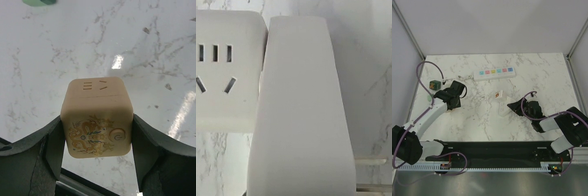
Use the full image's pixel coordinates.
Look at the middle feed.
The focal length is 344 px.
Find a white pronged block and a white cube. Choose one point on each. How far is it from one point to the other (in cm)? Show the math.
White pronged block: at (298, 104), depth ≈ 11.9 cm
White cube: at (202, 69), depth ≈ 15.4 cm
Gap in the image plane ≈ 4.8 cm
Depth gap = 15.4 - 11.9 = 3.5 cm
Distance = √(gap in the image plane² + depth gap²) = √(4.8² + 3.5²) = 5.9 cm
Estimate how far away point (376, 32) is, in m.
0.17
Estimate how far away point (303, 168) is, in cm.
9.8
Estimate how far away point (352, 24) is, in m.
0.18
